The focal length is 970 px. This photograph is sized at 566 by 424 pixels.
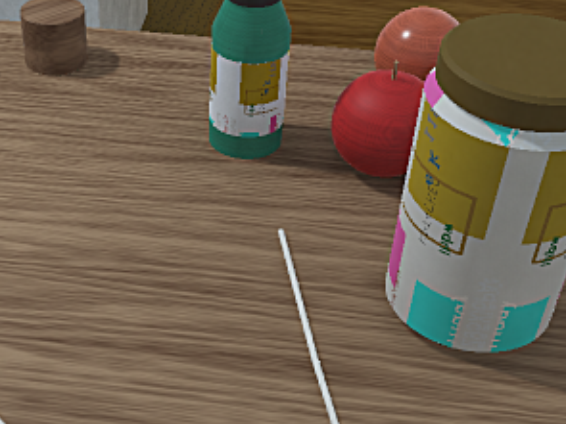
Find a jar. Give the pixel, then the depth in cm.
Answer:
[501, 177], 39.1 cm

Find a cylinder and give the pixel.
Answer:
(54,35)

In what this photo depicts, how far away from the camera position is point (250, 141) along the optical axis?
1.844 feet

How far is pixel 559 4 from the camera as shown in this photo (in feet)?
7.142

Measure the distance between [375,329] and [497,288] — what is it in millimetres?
65

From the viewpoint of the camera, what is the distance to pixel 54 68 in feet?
2.058

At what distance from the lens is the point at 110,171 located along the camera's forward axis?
550 millimetres

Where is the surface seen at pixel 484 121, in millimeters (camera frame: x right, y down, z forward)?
(77, -34, 388)

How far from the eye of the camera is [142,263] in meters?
0.488

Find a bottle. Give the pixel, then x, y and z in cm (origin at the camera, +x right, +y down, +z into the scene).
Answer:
(250, 62), at (-1.8, -8.0, 53.2)

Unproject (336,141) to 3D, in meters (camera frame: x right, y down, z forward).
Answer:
(0.029, -0.039, 0.549)

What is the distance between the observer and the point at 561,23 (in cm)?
42.4

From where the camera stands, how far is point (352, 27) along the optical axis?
223.7 cm

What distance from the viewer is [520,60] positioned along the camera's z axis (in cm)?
39.6
